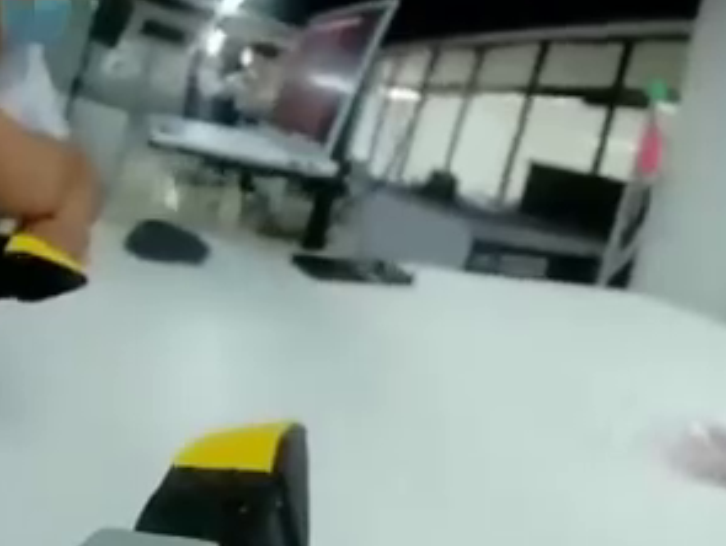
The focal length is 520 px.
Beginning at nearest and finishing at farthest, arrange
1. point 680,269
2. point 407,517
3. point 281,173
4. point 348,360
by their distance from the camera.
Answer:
point 407,517, point 348,360, point 281,173, point 680,269

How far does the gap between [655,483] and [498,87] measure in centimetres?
490.2

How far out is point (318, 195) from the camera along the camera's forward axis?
2.921ft

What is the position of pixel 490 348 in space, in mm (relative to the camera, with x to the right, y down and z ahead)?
(132, 80, 538)

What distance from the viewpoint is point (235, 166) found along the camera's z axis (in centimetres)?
67.0

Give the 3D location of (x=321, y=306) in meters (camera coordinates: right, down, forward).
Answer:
(-0.045, 0.035, 0.549)

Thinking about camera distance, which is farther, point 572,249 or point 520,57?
point 520,57

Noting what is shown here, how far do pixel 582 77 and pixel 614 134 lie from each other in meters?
0.661

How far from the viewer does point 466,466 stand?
302mm

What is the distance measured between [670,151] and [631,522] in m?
2.838

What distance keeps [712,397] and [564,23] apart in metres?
4.190

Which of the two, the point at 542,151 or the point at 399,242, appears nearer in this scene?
the point at 399,242

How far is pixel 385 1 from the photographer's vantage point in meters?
0.672

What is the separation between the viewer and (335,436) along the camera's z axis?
31.1cm

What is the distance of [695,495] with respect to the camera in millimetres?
273

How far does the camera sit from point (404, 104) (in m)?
5.762

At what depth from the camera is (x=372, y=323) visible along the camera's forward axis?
1.754ft

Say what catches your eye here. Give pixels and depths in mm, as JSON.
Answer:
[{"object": "bag", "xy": [707, 448], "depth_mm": 319}]
